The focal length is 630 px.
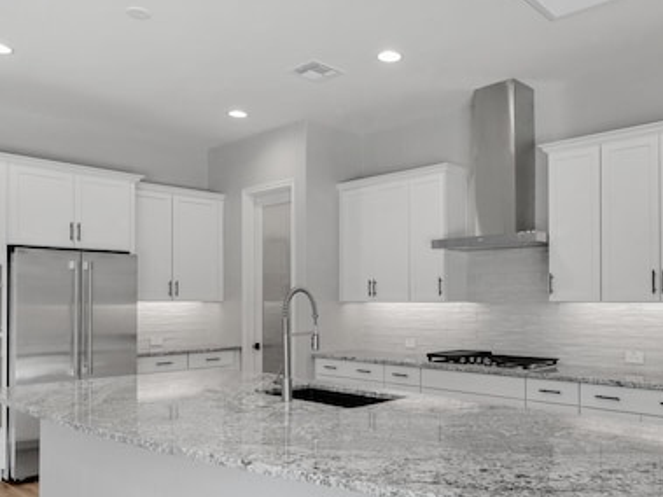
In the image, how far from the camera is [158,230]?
5.89 metres

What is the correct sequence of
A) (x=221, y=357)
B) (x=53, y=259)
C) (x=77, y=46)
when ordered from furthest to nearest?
(x=221, y=357)
(x=53, y=259)
(x=77, y=46)

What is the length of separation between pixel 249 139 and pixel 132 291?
1.81 metres

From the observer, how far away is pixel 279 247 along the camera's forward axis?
233 inches

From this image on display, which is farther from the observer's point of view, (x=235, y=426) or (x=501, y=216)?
(x=501, y=216)

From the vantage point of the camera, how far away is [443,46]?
3.84m

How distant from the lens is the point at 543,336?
171 inches

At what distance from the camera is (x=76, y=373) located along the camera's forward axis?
4.96m

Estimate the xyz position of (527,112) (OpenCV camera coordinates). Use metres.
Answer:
(1.41, -0.97, 4.44)

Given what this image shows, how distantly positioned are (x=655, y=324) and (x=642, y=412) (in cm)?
81

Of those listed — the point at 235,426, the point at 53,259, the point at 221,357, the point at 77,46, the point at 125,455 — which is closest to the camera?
the point at 235,426

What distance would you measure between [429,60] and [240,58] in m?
1.20

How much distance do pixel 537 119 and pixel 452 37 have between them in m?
1.16

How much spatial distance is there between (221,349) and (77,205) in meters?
1.74

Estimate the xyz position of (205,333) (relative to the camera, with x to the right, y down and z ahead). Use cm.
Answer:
(-122, 84, 630)

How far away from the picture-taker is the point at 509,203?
14.3 ft

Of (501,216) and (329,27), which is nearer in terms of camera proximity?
(329,27)

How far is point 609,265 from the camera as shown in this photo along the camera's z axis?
3735mm

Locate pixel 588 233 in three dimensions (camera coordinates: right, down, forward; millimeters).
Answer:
(1640, -98, 3855)

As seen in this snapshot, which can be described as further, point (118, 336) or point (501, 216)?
point (118, 336)

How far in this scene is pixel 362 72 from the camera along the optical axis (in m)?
4.33

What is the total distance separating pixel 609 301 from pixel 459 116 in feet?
6.58

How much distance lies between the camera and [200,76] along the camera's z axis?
4538 millimetres
